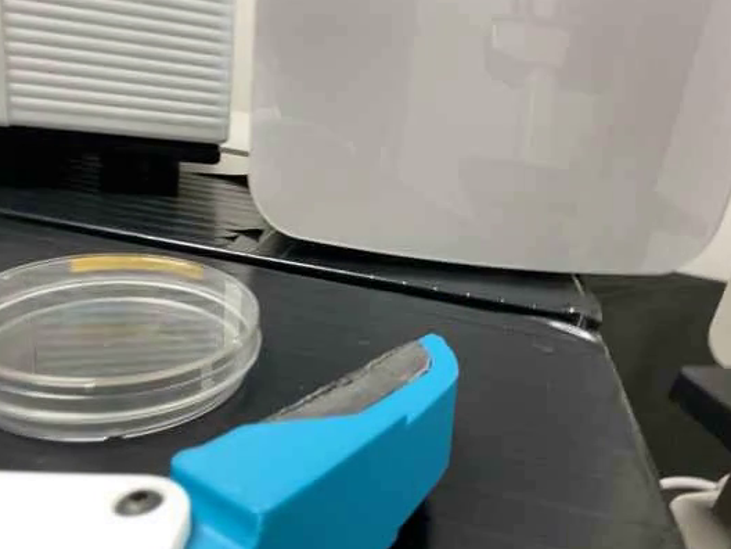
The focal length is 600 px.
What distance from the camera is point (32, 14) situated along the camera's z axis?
1.088ft

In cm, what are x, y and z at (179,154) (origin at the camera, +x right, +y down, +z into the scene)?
(-12.1, -7.8, 39.6)

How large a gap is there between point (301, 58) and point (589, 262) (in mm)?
169

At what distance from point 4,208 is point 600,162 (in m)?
0.295

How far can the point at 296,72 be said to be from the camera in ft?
0.889

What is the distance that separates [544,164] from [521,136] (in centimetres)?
1.8

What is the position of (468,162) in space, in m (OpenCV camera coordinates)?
(0.049, -0.053, 0.285)

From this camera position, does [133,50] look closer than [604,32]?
No

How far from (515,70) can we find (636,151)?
68 millimetres

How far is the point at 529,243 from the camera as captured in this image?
0.977ft

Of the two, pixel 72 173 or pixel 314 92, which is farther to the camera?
pixel 72 173

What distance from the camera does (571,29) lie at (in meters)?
0.257

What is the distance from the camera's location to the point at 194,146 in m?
0.397

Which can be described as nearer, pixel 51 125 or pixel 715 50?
pixel 715 50

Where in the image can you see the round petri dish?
(100,337)

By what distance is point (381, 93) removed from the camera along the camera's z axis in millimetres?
276

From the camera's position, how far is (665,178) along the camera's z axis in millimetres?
281

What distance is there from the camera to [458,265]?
0.311 meters
